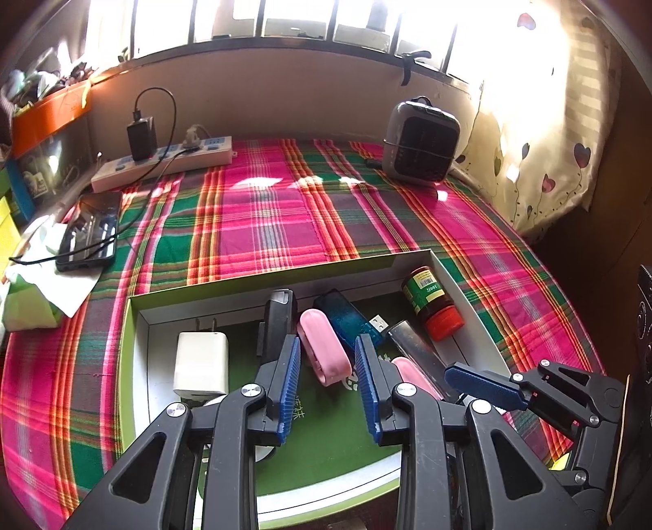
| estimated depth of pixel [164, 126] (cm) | 37.2 |
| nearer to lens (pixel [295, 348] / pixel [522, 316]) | pixel [295, 348] |
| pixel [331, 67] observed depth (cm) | 37.3 |
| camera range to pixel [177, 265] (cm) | 19.9 |
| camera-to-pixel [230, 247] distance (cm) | 22.3 |
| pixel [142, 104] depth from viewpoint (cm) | 31.5 |
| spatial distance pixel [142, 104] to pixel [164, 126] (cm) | 8.1 |
